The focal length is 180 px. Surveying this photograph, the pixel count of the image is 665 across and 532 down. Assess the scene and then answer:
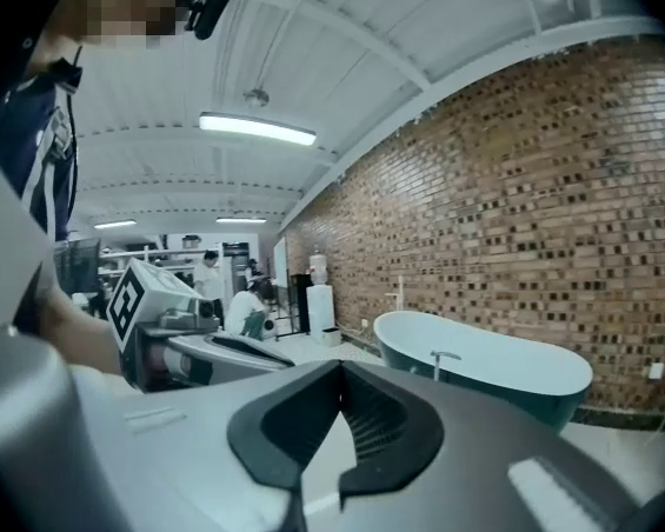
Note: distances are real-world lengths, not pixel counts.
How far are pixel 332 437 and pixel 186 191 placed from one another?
13.659ft

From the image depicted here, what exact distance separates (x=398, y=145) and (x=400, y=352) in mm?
1811

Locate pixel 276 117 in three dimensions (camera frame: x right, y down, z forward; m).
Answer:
(-0.685, -1.758, 1.727)

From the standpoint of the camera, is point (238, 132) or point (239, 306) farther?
point (239, 306)

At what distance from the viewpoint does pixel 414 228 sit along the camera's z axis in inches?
57.09

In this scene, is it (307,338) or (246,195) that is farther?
(246,195)

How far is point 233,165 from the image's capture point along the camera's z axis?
2.54m

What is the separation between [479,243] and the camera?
0.98 metres

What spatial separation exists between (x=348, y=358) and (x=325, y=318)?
703 millimetres

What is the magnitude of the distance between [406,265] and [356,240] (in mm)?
811

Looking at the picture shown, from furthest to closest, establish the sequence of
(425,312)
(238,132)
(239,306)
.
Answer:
1. (239,306)
2. (238,132)
3. (425,312)

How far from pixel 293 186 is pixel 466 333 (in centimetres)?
376.3

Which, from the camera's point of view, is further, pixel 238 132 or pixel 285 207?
pixel 285 207

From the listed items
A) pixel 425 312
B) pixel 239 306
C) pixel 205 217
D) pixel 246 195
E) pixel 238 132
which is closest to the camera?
pixel 425 312

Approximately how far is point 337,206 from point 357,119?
3.872 ft

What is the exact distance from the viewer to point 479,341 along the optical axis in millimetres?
919

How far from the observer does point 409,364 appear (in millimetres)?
750

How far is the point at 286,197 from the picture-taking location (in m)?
3.69

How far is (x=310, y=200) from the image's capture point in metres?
3.33

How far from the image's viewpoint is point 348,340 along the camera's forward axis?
2.39 metres

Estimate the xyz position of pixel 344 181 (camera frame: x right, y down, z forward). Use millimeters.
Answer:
(154, -1170, 2343)

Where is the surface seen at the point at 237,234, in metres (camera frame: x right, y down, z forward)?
(-2.722, -0.903, 4.763)

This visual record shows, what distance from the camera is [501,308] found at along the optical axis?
0.85 meters
